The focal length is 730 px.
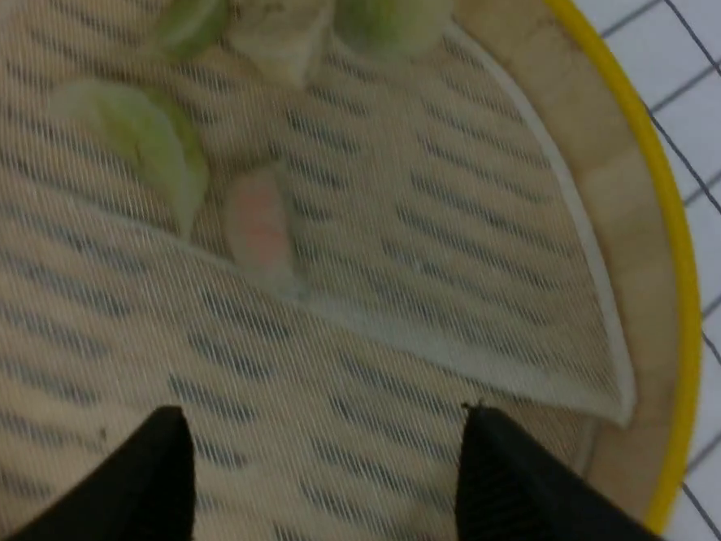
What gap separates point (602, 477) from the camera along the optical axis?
0.237m

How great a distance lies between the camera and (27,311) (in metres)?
0.203

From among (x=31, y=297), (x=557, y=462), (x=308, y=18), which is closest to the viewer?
(x=557, y=462)

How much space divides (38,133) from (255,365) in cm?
9.5

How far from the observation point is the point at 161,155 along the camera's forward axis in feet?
0.713

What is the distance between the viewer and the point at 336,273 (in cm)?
24.1

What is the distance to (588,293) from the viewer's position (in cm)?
26.1

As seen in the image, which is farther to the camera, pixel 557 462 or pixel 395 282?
pixel 395 282

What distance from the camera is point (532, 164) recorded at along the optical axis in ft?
0.892

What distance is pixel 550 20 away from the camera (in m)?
0.248

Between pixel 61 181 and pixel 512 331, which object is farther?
pixel 512 331

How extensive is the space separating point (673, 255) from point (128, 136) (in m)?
0.176

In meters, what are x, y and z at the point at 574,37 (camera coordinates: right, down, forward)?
(0.070, -0.076, 0.247)

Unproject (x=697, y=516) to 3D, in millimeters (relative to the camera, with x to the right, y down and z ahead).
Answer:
(128, 94, 288)

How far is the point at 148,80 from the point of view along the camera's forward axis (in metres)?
0.228

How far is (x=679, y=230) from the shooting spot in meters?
0.243

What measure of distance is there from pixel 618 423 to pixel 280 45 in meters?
0.162

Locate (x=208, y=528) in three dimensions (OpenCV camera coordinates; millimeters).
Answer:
(-44, 74, 209)

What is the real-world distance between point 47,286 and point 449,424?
0.131 meters

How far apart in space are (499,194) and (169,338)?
12.7cm

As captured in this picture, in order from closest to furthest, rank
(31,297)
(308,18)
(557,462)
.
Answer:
(557,462)
(31,297)
(308,18)

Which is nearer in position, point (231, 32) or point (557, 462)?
point (557, 462)
